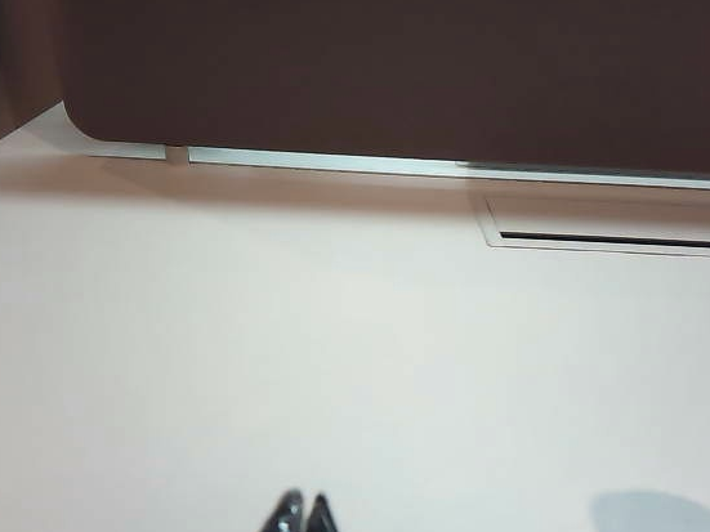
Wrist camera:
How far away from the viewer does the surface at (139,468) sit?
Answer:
10.9 inches.
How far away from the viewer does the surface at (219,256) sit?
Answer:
18.0 inches.
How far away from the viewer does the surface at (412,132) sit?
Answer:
23.0 inches.
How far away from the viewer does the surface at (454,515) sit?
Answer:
10.3 inches.
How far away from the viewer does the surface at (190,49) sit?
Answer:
21.5 inches.
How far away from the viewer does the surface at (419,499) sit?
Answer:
10.6 inches.
